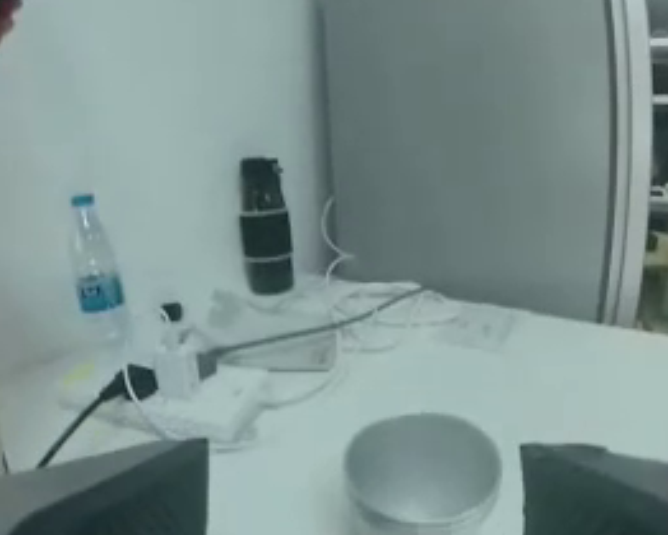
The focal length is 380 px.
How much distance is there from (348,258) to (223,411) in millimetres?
478

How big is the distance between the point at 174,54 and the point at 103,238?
1.096ft

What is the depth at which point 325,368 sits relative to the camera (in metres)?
0.446

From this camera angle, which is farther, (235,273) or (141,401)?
(235,273)

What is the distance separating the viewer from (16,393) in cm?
41.5

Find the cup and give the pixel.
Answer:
[421,487]

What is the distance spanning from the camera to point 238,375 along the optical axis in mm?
397

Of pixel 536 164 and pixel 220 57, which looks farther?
pixel 220 57

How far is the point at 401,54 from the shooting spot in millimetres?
611

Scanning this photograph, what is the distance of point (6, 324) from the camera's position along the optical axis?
0.448m

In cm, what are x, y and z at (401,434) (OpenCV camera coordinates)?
(4.0, 10.1, 21.9)

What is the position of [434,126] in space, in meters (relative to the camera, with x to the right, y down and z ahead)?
(0.172, -0.245, 0.620)

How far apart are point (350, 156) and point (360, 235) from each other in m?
0.155

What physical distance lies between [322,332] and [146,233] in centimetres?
33.5

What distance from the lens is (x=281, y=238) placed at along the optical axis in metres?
0.717

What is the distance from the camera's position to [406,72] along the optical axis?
2.021 feet

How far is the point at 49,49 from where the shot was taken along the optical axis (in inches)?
17.14

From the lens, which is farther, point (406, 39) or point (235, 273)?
point (235, 273)
